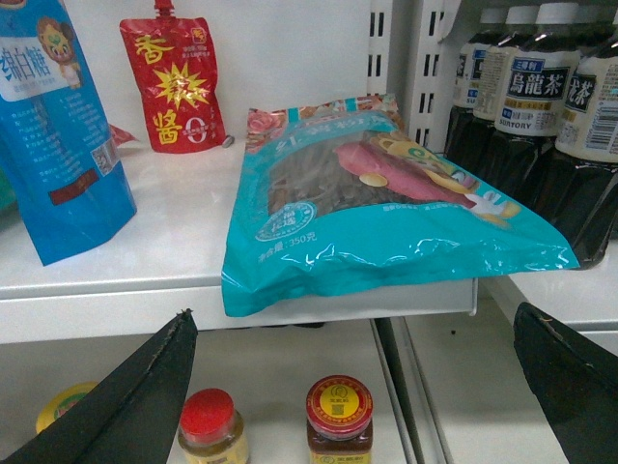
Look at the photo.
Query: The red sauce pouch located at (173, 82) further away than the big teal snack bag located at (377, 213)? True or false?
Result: True.
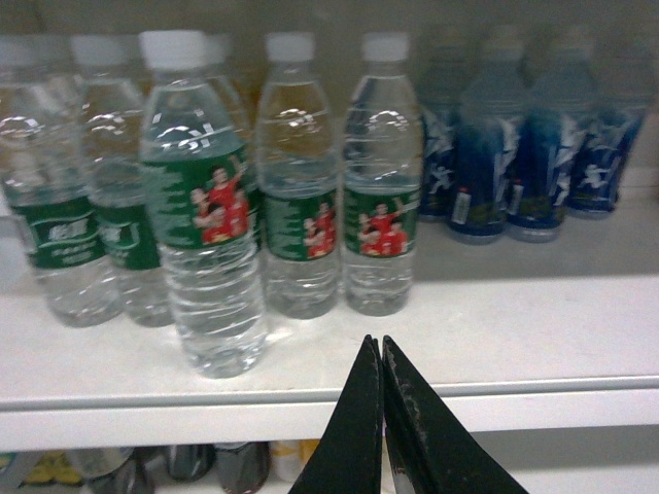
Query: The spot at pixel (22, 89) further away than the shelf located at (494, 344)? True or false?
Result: False.
